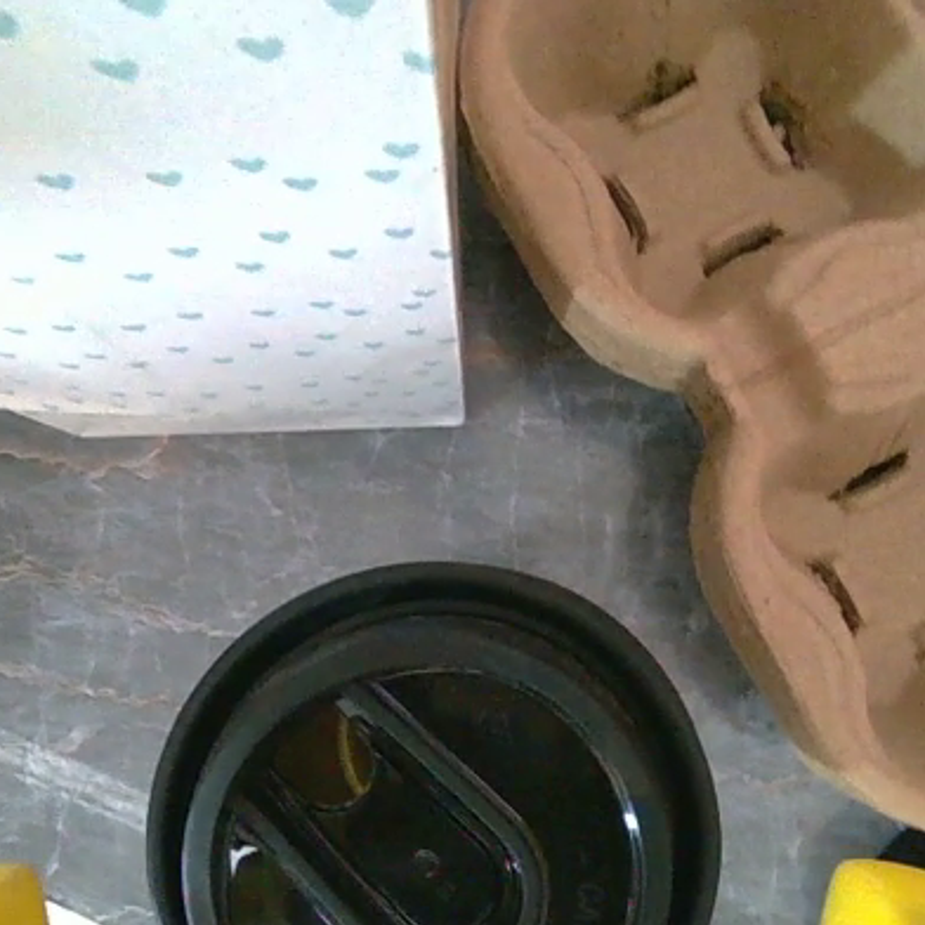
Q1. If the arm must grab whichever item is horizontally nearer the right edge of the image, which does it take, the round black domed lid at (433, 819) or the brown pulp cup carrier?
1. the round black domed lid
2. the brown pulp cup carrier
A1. 2

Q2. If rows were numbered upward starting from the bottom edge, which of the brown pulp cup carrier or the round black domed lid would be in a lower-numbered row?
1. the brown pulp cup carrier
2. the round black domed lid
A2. 2

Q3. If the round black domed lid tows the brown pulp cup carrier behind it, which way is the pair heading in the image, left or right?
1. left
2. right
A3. 1

